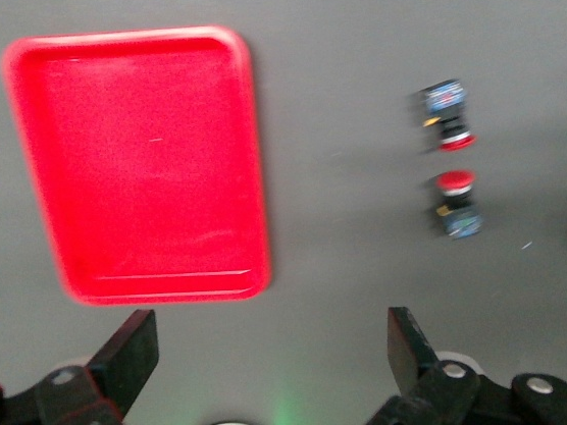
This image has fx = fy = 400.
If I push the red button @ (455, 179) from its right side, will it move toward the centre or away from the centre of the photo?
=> toward the centre
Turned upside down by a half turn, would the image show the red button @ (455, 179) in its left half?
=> yes
